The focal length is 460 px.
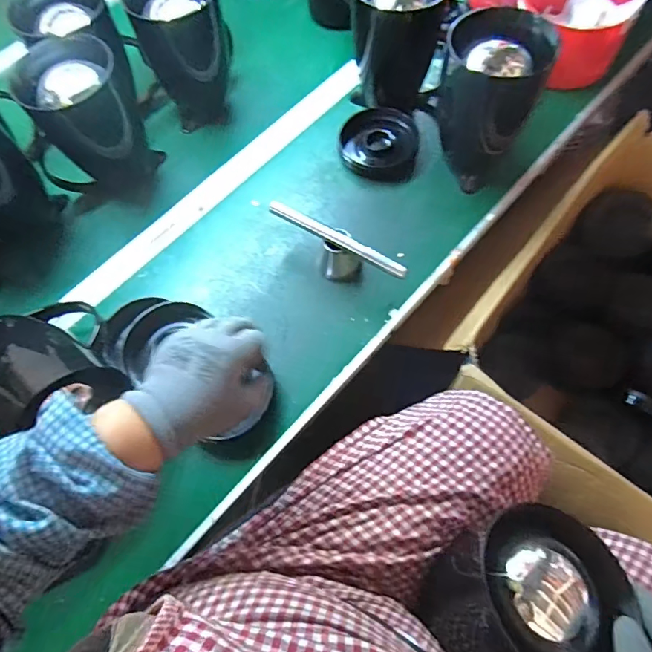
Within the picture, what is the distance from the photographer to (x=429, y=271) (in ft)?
2.083

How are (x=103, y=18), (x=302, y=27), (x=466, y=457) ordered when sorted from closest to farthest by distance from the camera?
(x=466, y=457) → (x=103, y=18) → (x=302, y=27)

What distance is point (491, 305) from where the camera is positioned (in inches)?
25.20

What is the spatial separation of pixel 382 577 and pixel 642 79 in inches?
62.04

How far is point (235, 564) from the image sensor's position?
39.9 centimetres

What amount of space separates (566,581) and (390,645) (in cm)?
16.7

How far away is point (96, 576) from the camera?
50.6cm

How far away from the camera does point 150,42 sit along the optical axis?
66.9cm

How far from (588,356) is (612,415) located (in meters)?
0.115

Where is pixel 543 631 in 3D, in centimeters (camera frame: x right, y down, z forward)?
(16.8, 23.6, 35.8)

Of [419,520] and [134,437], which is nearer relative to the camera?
[134,437]

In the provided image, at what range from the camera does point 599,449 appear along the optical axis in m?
0.792

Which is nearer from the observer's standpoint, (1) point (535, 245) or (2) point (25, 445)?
(2) point (25, 445)

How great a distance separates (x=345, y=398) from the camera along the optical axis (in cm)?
72.6

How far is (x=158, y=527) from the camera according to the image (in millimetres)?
543

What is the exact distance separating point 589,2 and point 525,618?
0.881m

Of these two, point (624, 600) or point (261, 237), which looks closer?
point (624, 600)

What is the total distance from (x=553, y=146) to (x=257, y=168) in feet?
1.517

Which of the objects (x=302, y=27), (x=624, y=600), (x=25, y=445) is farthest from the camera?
(x=302, y=27)

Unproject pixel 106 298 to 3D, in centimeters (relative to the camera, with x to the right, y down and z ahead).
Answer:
(-30.6, -3.9, 64.5)

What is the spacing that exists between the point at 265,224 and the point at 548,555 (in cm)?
53.1

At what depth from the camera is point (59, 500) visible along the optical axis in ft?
1.027

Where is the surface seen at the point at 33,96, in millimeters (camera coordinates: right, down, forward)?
(-382, -299, 604)
